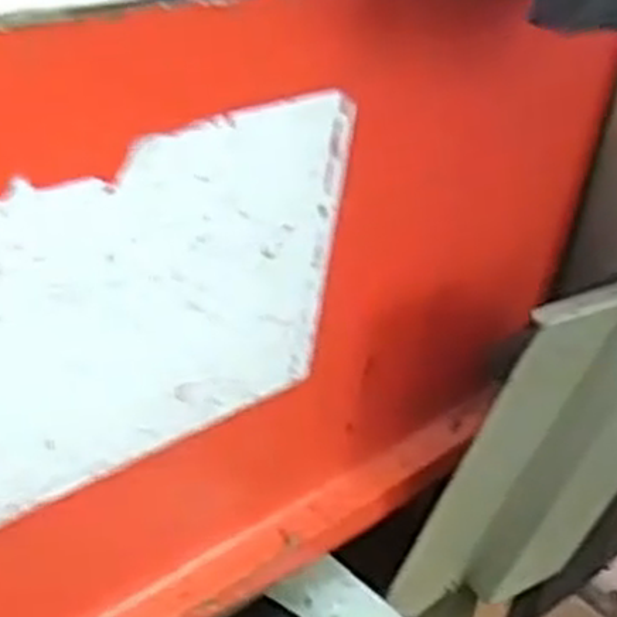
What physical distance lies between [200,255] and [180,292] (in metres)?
0.019

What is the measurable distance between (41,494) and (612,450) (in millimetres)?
423

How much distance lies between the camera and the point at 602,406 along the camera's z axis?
27.03 inches

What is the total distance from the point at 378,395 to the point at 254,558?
127 mm

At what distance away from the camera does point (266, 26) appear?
43.8 cm

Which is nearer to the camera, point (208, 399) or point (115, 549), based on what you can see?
point (208, 399)

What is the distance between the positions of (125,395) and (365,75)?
18.6cm

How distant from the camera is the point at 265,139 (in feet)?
1.552

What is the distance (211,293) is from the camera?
1.612 feet

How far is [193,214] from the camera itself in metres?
0.461

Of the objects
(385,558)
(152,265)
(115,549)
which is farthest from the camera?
(385,558)

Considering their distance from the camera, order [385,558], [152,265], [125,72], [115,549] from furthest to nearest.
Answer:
[385,558] > [115,549] > [152,265] > [125,72]

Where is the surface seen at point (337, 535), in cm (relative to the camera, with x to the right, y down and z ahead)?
(1.7, 13.8, 65.0)

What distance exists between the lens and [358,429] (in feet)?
2.163

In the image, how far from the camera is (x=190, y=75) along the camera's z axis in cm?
42.0

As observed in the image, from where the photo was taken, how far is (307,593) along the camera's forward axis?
66.6 cm

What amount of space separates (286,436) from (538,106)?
0.791 ft

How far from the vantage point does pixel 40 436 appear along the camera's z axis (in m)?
0.458

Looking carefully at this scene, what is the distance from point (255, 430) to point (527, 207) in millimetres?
220

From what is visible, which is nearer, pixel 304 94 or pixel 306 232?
pixel 304 94

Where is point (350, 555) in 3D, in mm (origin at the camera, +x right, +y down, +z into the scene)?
(27, 161, 698)

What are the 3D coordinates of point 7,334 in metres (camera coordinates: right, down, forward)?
(-0.118, 0.010, 0.415)

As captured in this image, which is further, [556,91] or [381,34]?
[556,91]
